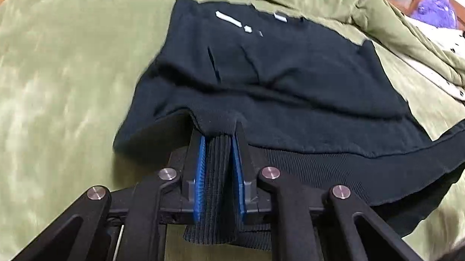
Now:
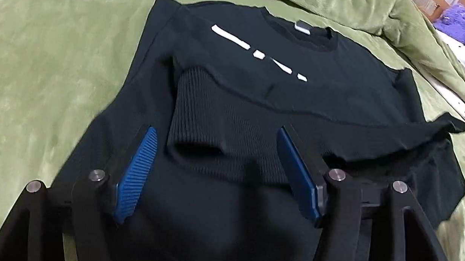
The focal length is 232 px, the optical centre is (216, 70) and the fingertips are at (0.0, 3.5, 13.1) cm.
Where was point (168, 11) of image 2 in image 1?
[186, 5]
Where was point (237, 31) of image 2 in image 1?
[233, 16]
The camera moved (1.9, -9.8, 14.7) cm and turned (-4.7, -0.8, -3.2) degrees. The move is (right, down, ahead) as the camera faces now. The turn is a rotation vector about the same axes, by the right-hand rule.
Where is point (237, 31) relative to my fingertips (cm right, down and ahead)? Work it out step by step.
Match in image 1: (233, 16)
Lens distortion: small
Without the rotation = (233, 16) rotated by (4.7, 0.8, 3.2) degrees = (240, -3)
Parallax in y = -3 - 31 = -34 px
Pixels from centre = -3 - 70 = -73 px
Depth = (focal length × move down - pixels from centre × move ahead) / parallax = (232 × (-9.8) - (-73) × 14.7) / (-34) = (-2273.6 - (-1073.1)) / (-34) = -1200.5 / (-34) = 35.3 cm
Right of the camera ≈ 3.2 cm
Down from the camera ≈ -6.1 cm
Offset = (right, down, depth) - fingertips = (3.2, -6.1, 35.3) - (0.0, 3.5, 13.1) = (3.2, -9.6, 22.2) cm
Is that point where the fingertips would close? no
